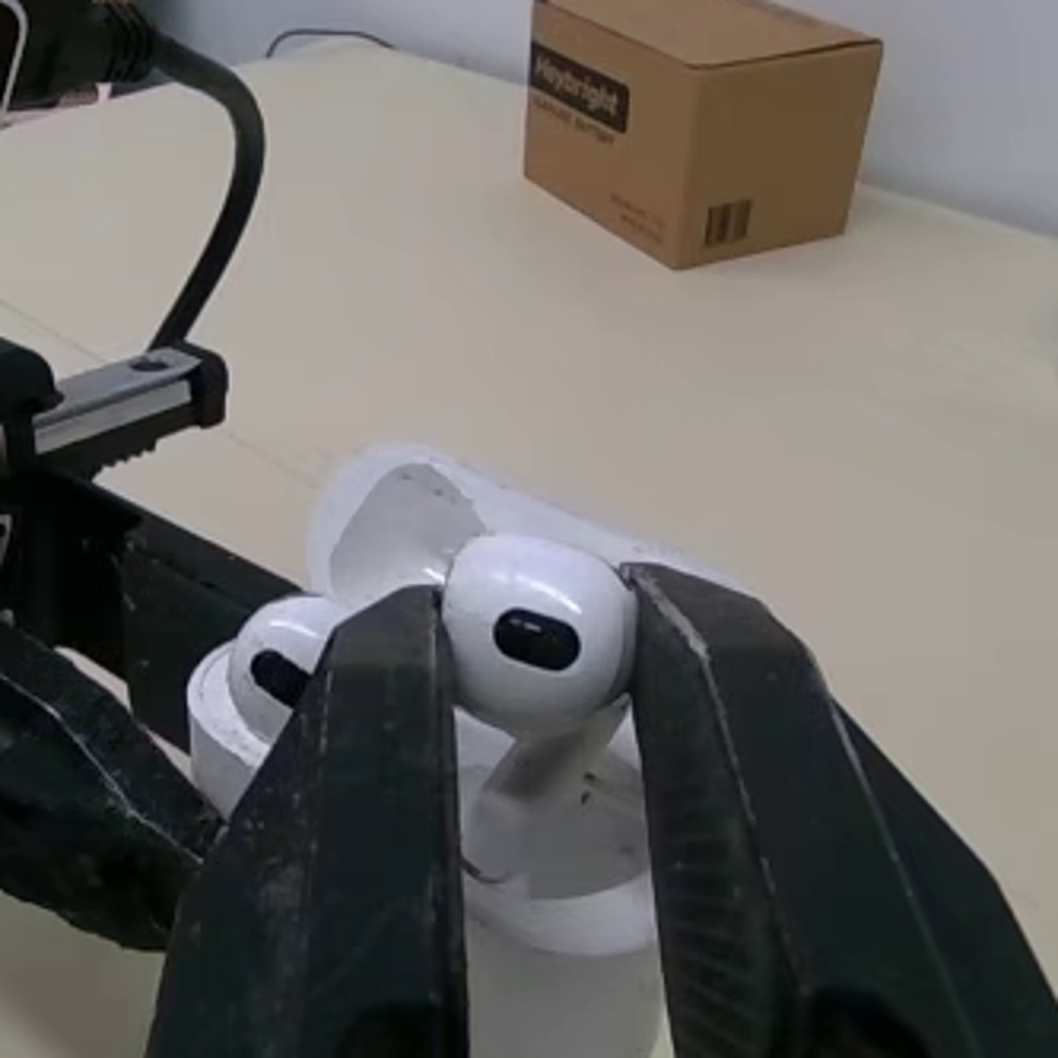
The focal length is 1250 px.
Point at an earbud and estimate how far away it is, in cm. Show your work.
Location: (278, 649)
Opposite edges: (242, 715), (308, 595)
Size in the image = √((308 − 242)² + (715 − 595)²) = 137 px
True size ≈ 1.3 cm
Distance from the camera = focal length × true size / size in the image = 1250 × 1.3 / 137 = 11.9 cm
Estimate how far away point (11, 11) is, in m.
0.144
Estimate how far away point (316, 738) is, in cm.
7.4
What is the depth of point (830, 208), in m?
0.629
